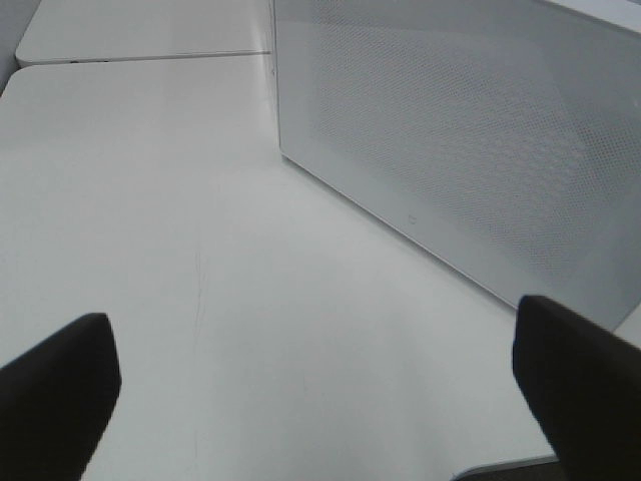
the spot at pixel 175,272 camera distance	0.449 m
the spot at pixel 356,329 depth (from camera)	0.411 m
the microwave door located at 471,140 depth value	0.347 m
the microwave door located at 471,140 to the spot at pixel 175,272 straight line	0.277 m
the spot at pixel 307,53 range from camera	0.432 m
